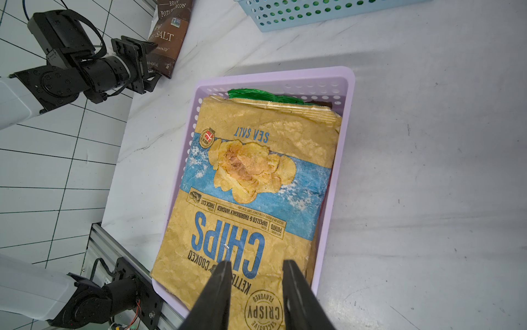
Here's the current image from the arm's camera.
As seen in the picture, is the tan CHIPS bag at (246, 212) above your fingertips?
Yes.
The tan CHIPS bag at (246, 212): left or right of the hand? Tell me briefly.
My answer: left.
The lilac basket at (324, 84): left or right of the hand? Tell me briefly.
My answer: right.
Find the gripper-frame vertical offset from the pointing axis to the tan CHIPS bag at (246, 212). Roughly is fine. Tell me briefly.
You'd move 7 centimetres down.
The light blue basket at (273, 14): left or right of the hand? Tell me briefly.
My answer: right.
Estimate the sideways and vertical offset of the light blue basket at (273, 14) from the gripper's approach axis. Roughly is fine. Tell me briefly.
The gripper should go 3 centimetres right and 16 centimetres up.
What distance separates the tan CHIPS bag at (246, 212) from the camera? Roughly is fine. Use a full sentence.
The camera is 24 centimetres from the tan CHIPS bag at (246, 212).
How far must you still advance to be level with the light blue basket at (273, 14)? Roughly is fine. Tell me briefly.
About 34 centimetres along the axis.
